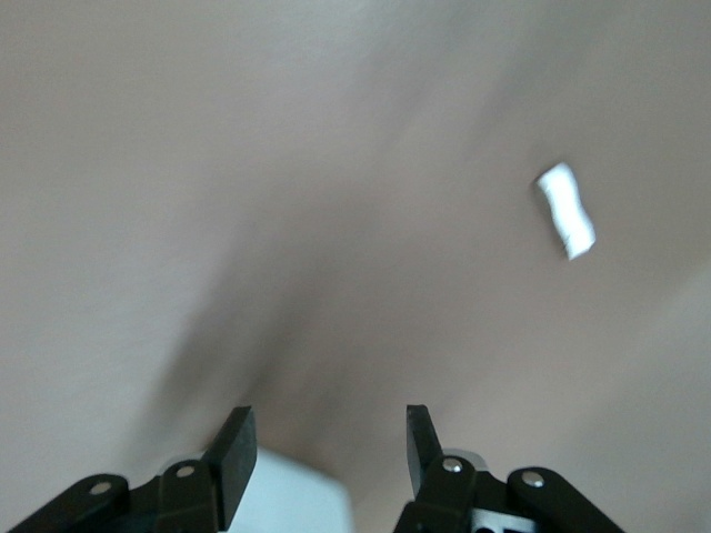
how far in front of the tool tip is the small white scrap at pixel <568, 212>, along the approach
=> 173 millimeters
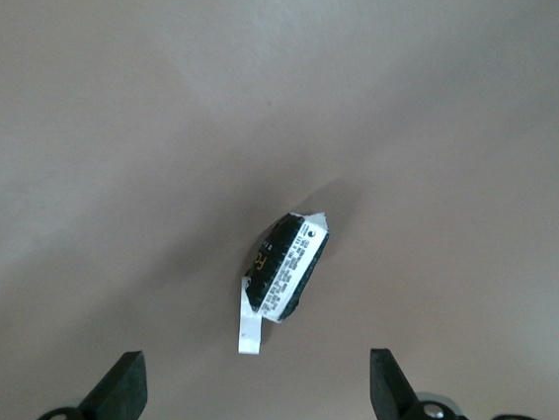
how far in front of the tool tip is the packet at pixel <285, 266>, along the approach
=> 113 millimeters
